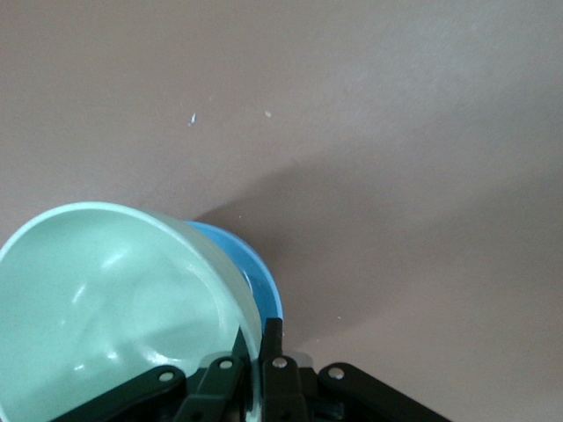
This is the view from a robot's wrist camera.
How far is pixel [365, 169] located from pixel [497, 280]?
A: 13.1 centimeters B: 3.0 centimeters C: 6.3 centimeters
A

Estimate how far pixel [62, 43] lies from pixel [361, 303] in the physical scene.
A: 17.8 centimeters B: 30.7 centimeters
B

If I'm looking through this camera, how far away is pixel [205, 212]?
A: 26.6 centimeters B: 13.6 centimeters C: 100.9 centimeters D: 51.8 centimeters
A

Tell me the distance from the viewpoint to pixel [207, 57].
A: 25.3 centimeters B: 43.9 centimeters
A

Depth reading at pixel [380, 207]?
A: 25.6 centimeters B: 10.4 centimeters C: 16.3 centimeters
A

